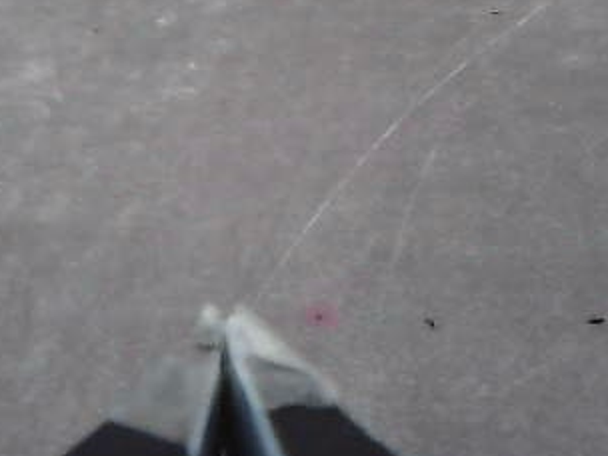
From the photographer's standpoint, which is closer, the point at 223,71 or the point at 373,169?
the point at 373,169

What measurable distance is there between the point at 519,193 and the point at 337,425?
11.13 inches

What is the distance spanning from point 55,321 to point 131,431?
0.23 m

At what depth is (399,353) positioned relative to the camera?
0.986 feet

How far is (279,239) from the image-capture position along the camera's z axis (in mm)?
350

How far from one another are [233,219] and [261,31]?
0.17 meters

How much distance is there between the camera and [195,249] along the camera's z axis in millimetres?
347

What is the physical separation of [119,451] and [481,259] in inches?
10.24

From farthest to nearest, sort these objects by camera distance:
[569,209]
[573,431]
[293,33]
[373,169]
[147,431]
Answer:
[293,33]
[373,169]
[569,209]
[573,431]
[147,431]

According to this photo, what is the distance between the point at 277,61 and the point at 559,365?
238mm

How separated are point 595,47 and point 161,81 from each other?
8.65 inches

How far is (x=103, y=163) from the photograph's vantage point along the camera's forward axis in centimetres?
39.8

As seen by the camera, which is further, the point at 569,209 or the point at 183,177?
the point at 183,177

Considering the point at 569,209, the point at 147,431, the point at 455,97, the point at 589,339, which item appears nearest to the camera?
the point at 147,431

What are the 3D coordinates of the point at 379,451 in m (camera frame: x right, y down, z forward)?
(0.007, 0.023, 0.095)

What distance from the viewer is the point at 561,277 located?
12.88 inches

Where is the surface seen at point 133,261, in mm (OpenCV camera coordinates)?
(-65, 13, 343)

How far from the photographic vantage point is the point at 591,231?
0.35 metres

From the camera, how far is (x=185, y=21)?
1.694 feet

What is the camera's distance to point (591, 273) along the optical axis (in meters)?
0.33

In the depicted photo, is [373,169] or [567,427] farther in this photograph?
[373,169]

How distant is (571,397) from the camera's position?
28.5 cm

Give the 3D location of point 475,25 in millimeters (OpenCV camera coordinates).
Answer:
(92, -110, 492)
